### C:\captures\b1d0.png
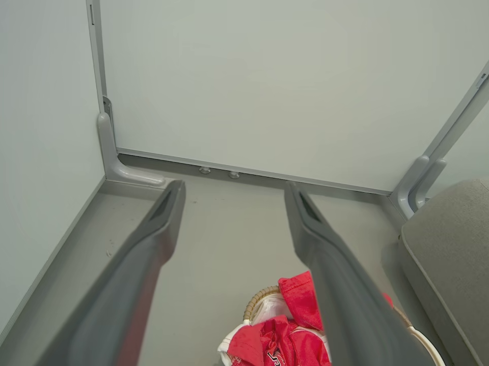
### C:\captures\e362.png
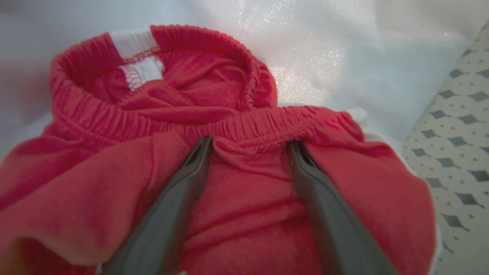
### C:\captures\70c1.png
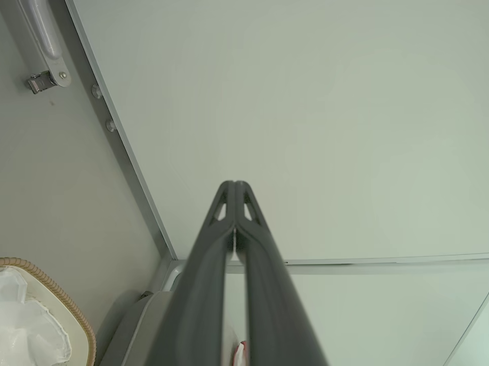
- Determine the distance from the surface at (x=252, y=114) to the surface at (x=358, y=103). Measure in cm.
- 23 cm
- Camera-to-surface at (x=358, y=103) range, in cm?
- 55 cm
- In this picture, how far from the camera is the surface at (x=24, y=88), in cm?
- 44 cm
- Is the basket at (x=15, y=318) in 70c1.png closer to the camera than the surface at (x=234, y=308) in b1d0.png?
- Yes
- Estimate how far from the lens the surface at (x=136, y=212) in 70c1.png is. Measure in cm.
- 79 cm
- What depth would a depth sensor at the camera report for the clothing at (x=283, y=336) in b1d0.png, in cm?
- 37 cm
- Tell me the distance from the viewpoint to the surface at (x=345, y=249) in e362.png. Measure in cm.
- 6 cm
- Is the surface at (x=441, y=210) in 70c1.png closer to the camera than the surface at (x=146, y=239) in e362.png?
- No
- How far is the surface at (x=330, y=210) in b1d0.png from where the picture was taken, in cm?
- 82 cm
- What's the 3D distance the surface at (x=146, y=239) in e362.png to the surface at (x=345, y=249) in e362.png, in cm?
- 6 cm
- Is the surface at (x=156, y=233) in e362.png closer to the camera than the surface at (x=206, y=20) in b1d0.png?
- Yes
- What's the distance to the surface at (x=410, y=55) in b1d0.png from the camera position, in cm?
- 59 cm
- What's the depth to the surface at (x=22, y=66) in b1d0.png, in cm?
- 27 cm
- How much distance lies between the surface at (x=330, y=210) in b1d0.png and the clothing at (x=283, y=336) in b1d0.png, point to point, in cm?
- 51 cm
